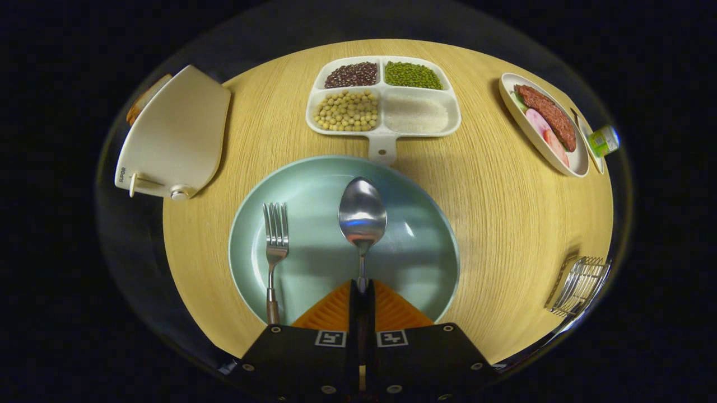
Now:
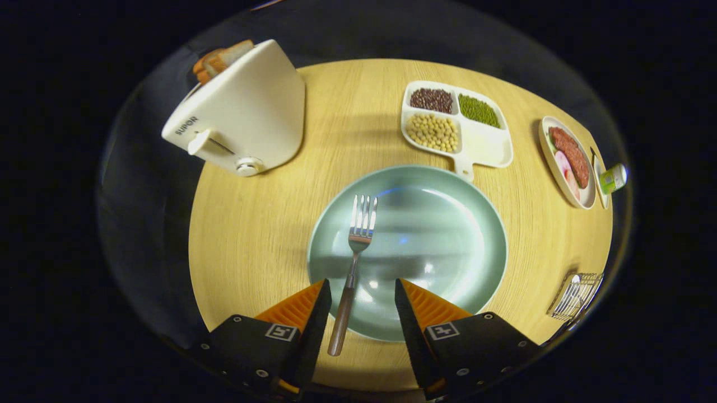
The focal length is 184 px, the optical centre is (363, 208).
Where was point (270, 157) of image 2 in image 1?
[194, 180]
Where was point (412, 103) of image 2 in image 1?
[327, 84]
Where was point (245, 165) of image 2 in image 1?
[176, 193]
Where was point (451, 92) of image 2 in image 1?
[377, 61]
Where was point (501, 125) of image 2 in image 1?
[442, 86]
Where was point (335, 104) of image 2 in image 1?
[254, 107]
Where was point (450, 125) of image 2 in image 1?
[368, 97]
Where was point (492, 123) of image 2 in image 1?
[429, 85]
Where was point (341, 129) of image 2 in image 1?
[256, 132]
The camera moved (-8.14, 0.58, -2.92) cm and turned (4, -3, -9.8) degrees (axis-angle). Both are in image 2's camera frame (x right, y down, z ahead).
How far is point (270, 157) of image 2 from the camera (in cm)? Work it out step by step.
In image 1: (194, 180)
Lens distortion: too large to triangulate
Estimated depth ≈ 19.6 cm
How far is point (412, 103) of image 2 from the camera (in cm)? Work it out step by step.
In image 1: (327, 84)
Lens distortion: too large to triangulate
Estimated depth ≈ 22.7 cm
